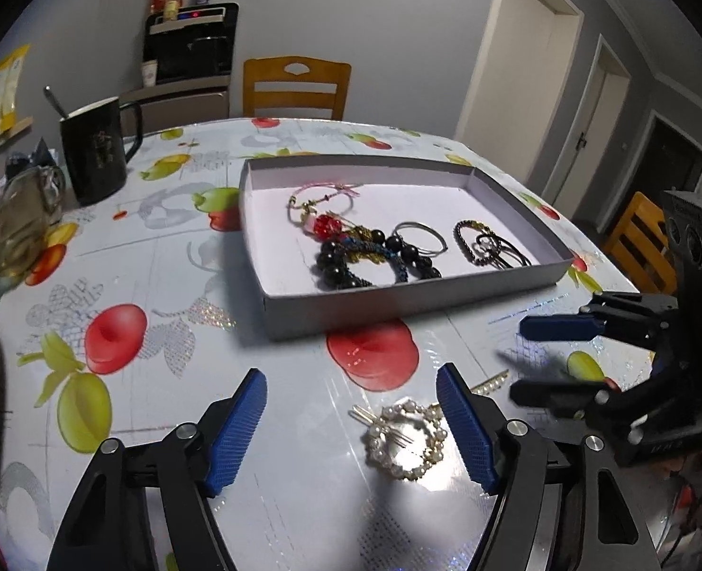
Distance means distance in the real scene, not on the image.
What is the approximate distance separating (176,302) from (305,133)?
401 millimetres

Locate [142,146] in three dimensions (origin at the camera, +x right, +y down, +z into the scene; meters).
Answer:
(-0.359, -0.244, 0.366)

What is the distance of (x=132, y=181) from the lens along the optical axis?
0.28 meters

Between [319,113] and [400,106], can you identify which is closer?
[319,113]

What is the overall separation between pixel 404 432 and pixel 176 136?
1.805ft

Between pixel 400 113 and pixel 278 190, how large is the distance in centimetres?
139.2

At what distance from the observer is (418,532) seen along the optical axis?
0.09 metres

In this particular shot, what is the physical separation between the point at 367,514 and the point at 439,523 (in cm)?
3.5

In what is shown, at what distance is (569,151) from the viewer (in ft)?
7.22

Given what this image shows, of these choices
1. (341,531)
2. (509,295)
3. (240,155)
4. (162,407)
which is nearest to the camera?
(341,531)

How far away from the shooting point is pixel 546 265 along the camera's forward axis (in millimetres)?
208

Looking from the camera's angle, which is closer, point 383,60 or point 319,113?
point 319,113

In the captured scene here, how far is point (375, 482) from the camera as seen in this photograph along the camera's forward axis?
11.2 cm

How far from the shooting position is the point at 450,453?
12.6cm

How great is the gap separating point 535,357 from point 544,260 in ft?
0.46

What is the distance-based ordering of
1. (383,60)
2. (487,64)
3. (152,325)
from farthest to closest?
(487,64), (383,60), (152,325)

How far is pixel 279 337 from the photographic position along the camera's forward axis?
158 millimetres

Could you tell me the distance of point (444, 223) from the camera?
28.8 centimetres

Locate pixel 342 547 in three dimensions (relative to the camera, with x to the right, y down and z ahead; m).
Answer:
(-0.004, 0.111, 0.086)

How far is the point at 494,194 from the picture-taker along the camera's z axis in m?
0.33

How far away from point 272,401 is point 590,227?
166.91 inches

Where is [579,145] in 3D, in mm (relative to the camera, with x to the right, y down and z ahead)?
(2477, -1567, 2179)

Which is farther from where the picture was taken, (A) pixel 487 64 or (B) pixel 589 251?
(A) pixel 487 64
